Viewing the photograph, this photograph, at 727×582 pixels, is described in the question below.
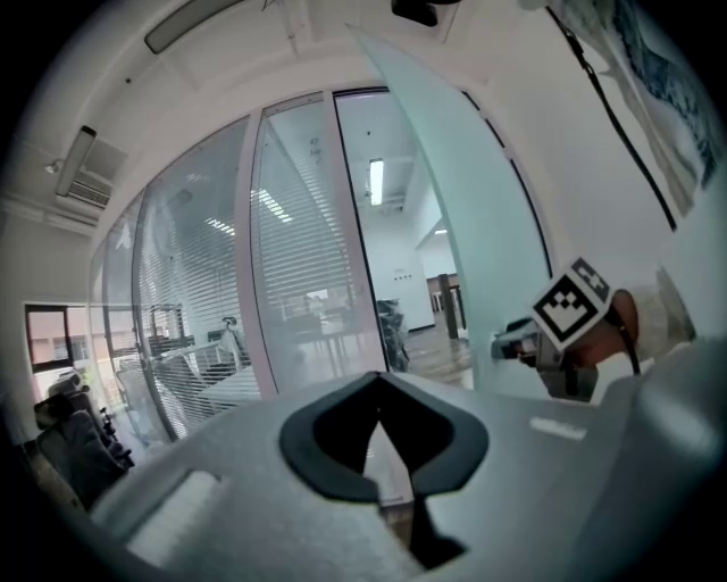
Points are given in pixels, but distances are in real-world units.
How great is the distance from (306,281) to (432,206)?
2611mm

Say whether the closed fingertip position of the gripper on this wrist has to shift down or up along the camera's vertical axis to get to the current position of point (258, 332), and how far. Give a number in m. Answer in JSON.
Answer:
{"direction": "down", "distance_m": 0.101}

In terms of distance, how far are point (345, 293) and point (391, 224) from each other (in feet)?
11.976

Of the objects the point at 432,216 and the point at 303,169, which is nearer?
the point at 303,169

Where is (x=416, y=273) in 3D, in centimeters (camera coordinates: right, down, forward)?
(107.3, -33.2, 376.3)

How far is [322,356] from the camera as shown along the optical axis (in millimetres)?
541

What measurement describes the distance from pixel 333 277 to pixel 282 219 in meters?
0.295

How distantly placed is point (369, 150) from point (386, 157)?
1.055ft

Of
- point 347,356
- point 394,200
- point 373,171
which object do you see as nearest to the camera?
point 347,356

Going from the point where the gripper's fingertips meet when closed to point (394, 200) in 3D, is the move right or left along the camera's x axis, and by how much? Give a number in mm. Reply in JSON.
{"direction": "right", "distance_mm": 568}

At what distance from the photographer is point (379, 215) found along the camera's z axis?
382.4 cm

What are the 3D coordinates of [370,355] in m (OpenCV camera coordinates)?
(0.007, 0.218, 0.532)

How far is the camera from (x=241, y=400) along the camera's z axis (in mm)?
541

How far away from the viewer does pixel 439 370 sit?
5.777 feet

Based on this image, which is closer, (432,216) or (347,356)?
(347,356)

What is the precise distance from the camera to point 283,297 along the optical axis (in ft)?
1.803

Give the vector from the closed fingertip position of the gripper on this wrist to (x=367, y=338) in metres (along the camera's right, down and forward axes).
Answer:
(-0.012, 0.107, 0.423)

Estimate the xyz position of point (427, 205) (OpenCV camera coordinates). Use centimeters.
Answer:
(98.5, -138.8, 261.4)

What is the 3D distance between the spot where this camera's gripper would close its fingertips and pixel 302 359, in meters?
0.526

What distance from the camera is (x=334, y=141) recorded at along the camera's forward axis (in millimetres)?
571

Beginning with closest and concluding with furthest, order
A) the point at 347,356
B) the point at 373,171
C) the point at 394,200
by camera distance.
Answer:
the point at 347,356 → the point at 373,171 → the point at 394,200

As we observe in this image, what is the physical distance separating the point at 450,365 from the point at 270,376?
1.915 meters

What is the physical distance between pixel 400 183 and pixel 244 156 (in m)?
3.118

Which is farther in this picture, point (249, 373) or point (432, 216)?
point (432, 216)

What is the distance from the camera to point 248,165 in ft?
1.832

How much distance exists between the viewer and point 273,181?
0.571 meters

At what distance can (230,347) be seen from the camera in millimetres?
561
